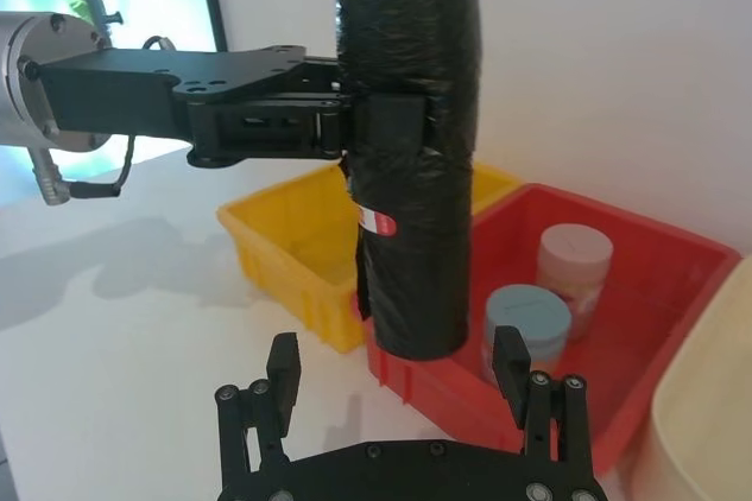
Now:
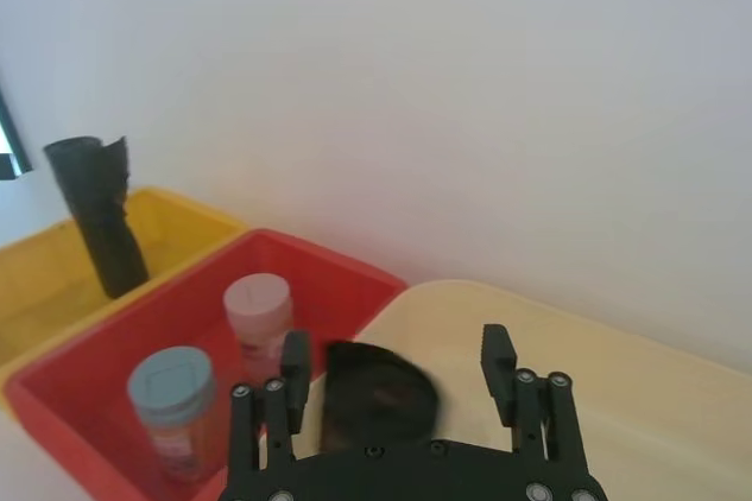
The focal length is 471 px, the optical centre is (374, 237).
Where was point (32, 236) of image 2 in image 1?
[311, 173]
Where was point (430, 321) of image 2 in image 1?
out of view
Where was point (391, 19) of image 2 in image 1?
out of view
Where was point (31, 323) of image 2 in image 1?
[304, 255]
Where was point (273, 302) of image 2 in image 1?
[599, 254]
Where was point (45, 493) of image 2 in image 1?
[371, 409]
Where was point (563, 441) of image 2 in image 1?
on the gripper
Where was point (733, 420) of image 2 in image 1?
out of view
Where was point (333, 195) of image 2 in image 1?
[613, 154]
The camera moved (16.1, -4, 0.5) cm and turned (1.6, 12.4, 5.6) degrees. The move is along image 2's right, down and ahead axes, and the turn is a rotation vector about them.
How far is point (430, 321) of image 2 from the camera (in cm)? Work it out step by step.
In image 1: out of view, so can't triangulate
Depth by eye ~ 39.2 cm
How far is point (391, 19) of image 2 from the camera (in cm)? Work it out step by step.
In image 1: out of view, so can't triangulate
Depth by eye ~ 36.2 cm
